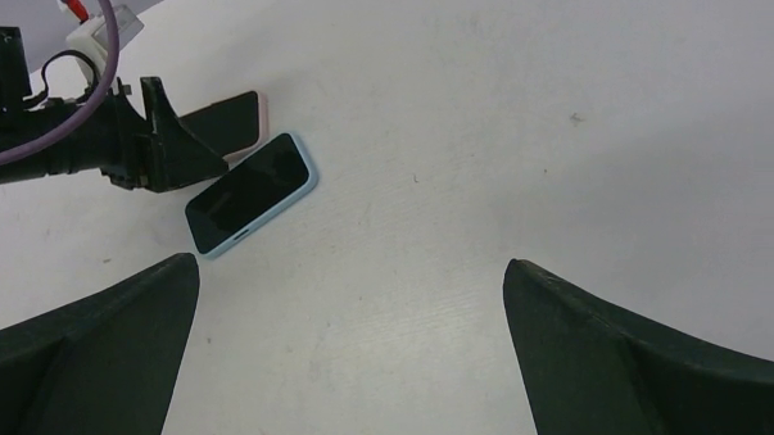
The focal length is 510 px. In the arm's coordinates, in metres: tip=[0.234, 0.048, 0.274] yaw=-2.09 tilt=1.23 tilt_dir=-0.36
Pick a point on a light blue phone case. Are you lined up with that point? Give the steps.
Light blue phone case: pixel (309, 185)
Spot straight below the gripper: (501, 333)
Error right in the picture ≈ -0.170 m
Error up in the picture ≈ 0.146 m
Picture right, in the arm's axes = (cos(yaw), sin(yaw)) = (cos(-2.09), sin(-2.09)) = (-0.496, -0.868)
Picture up, in the arm's axes = (-sin(yaw), cos(yaw)) = (0.868, -0.496)
Move = error right · picture right + error up · picture up = -0.170 · (-0.496, -0.868) + 0.146 · (0.868, -0.496) = (0.211, 0.075) m
New position = tip + move = (0.234, 0.048) + (0.211, 0.075) = (0.445, 0.123) m
Distance to move = √(0.211² + 0.075²) = 0.224 m
Lined up (within 0.02 m)? 0.224 ≥ 0.02, so no
